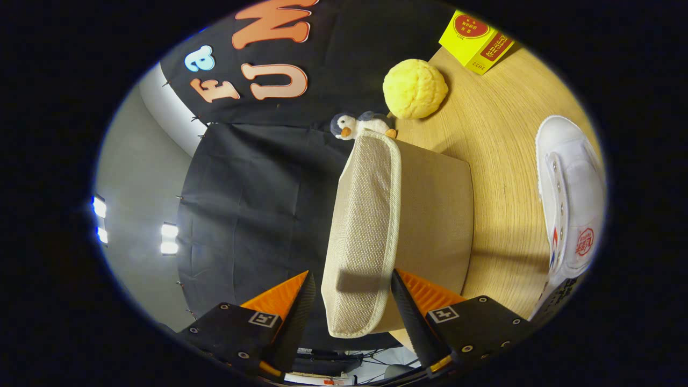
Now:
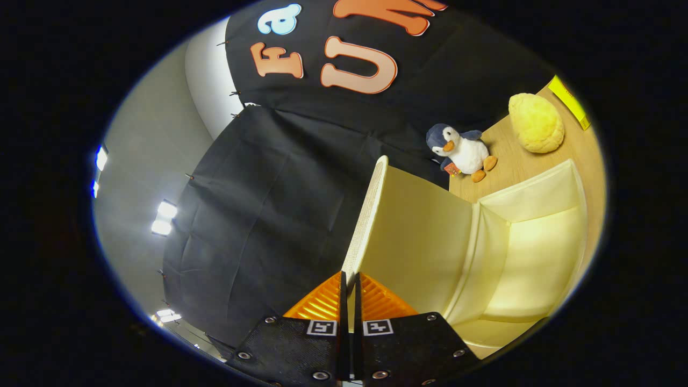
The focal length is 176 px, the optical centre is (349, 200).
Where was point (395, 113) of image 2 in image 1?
[321, 107]
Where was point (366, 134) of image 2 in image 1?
[308, 127]
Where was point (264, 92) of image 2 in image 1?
[217, 112]
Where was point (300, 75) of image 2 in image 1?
[237, 96]
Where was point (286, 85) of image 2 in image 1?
[231, 105]
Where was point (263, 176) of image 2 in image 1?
[235, 182]
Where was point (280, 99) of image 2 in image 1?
[232, 115]
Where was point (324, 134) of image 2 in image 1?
[274, 136]
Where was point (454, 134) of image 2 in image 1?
[349, 120]
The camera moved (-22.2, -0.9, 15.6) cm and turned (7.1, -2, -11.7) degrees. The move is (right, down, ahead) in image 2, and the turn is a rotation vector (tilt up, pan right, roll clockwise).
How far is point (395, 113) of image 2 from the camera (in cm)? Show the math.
In image 1: (321, 107)
Lens distortion: too large to triangulate
Estimated depth ≈ 70.0 cm
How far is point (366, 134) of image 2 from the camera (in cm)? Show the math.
In image 1: (308, 127)
Lens distortion: too large to triangulate
Estimated depth ≈ 91.6 cm
